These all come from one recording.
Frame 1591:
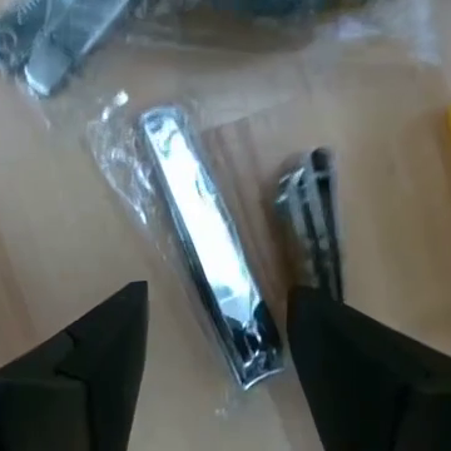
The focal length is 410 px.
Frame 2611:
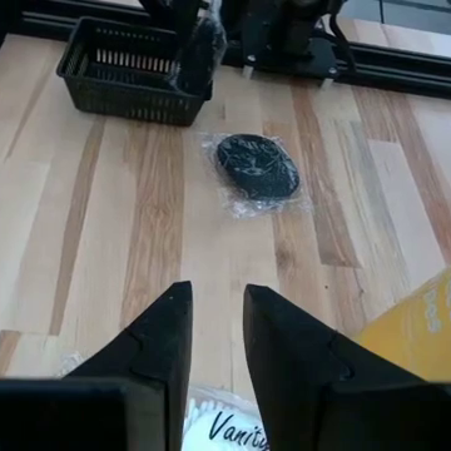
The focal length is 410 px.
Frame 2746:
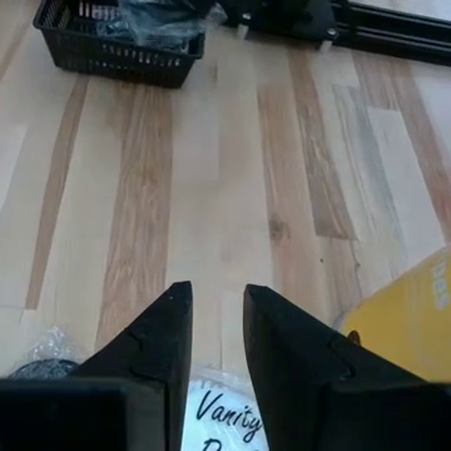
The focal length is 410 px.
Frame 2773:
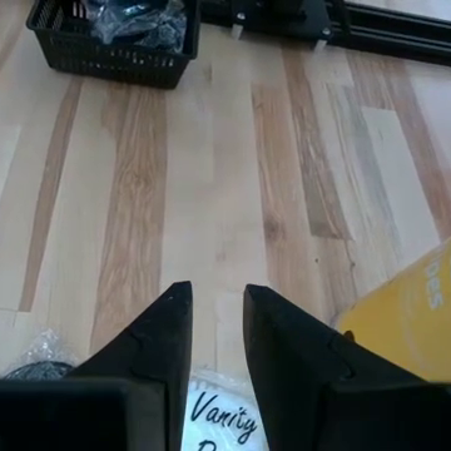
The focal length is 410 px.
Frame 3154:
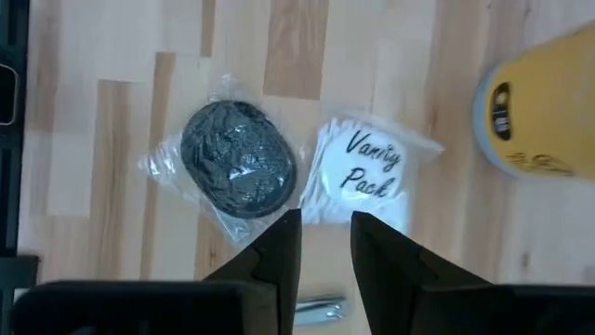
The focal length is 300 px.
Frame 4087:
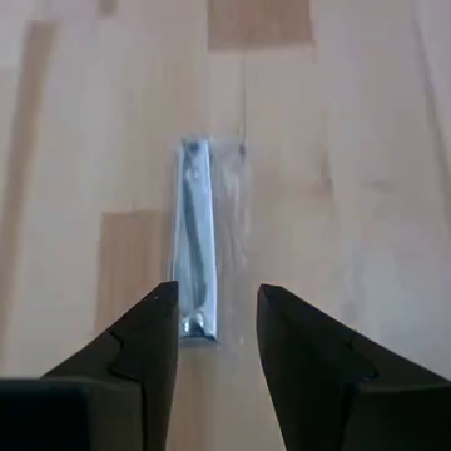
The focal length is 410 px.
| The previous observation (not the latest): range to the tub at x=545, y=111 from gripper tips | 16 centimetres. |
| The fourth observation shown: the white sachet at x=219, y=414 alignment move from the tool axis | Right: 1 centimetre / down: 14 centimetres. |
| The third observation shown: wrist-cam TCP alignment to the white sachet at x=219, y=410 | Right: 1 centimetre / down: 14 centimetres. |
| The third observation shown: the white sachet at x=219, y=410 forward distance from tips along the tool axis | 10 centimetres. |
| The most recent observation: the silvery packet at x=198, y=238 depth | 15 centimetres. |
